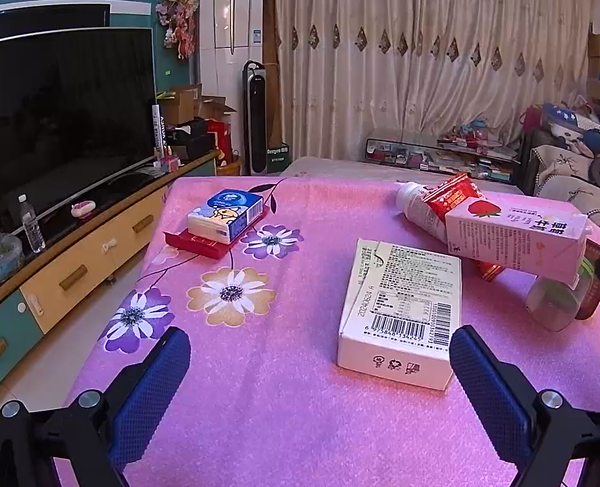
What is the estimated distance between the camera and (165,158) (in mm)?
1667

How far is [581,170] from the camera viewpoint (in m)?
1.408

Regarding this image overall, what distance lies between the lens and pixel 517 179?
1977 mm

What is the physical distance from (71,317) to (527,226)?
156.9cm

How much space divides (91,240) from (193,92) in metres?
1.144

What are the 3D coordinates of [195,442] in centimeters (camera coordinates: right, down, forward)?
(-5.7, 10.5, 14.1)

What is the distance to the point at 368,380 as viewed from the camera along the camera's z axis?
6.99 inches

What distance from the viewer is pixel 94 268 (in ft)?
3.976

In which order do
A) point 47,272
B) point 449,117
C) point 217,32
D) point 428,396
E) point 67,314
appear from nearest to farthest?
1. point 428,396
2. point 47,272
3. point 67,314
4. point 217,32
5. point 449,117

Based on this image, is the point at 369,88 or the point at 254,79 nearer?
the point at 254,79

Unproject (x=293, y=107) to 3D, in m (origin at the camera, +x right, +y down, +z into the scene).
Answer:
(-0.066, -1.173, 2.607)

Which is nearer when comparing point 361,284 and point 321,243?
point 361,284

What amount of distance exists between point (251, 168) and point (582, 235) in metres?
2.344

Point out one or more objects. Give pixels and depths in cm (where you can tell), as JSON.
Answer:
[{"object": "white bottle", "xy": [418, 210], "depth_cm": 31.8}, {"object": "cream box", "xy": [400, 312], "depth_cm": 18.6}, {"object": "red wrapper", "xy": [455, 197]}, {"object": "pink strawberry carton", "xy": [517, 239], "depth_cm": 19.7}, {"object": "red box", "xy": [204, 244], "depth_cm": 29.2}, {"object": "pink flowered cloth", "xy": [267, 422], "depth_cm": 15.5}]

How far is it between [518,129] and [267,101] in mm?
2058

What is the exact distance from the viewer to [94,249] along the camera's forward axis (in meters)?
1.197

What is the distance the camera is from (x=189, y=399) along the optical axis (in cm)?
16.5

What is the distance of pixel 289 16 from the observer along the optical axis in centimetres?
221.6
